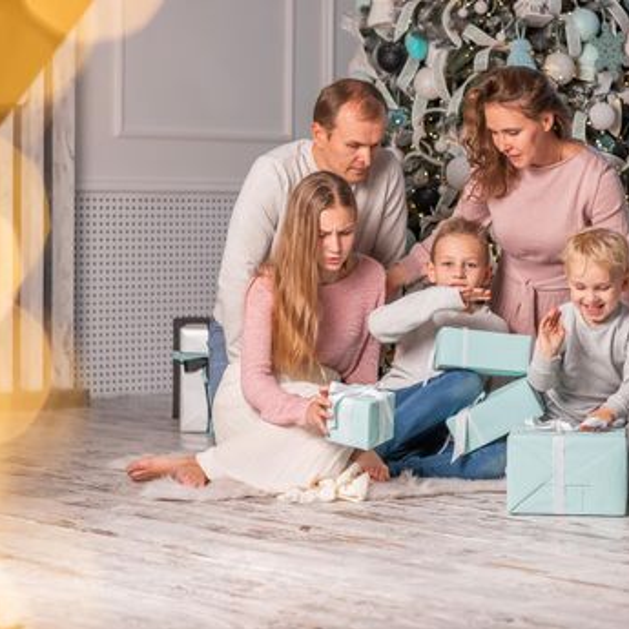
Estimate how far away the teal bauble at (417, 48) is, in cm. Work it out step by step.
Edge pixels: (416, 31), (416, 60)
True size ≈ 9.6 cm
Size in pixels = 60 − 31 = 29 px
Focal length ≈ 1810 px
Depth = focal length × true size ÷ size in pixels = 1810 × 9.6 ÷ 29 = 599.2 cm
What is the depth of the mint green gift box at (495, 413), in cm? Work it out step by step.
Edge pixels: (451, 438), (537, 394)
True size ≈ 22.5 cm
Size in pixels = √((537 − 451)² + (438 − 394)²) = 97 px
Depth = focal length × true size ÷ size in pixels = 1810 × 22.5 ÷ 97 = 419.8 cm
